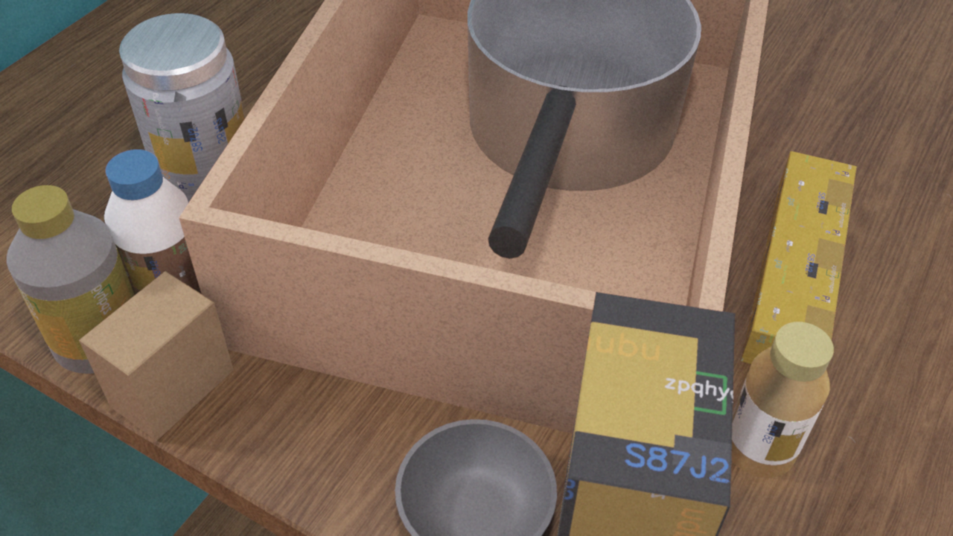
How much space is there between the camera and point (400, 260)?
1.754 ft

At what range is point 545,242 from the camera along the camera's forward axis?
2.312ft

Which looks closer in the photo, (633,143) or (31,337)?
(31,337)

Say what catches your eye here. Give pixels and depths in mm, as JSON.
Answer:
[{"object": "box", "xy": [651, 422], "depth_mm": 419}]

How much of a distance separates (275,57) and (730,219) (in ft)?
1.486

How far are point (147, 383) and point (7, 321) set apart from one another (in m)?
0.158

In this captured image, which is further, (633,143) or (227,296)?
(633,143)

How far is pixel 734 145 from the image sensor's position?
1.968 ft

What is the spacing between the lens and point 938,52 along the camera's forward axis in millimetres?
865

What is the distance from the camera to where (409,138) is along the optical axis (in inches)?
30.57

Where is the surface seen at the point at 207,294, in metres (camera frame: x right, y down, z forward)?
(-0.163, 0.016, 0.601)

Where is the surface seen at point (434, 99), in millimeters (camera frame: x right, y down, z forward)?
(-34, -137, 808)

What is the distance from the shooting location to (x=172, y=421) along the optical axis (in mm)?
600

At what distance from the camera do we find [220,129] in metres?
0.631

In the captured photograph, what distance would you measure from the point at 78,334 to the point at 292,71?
211 mm

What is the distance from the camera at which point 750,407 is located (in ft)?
1.812

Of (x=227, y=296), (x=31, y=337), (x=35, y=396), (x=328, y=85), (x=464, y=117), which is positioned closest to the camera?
(x=227, y=296)

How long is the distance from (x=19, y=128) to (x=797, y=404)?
2.021 ft
